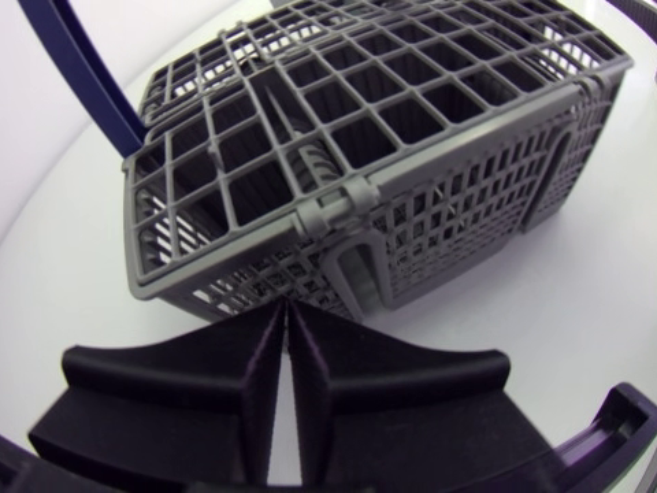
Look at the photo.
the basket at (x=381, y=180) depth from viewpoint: 3 in.
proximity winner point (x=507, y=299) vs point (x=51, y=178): Point (x=507, y=299).
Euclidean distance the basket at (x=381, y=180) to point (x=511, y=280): 5 in.
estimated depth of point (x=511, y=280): 6 in.
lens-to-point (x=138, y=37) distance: 18 in.
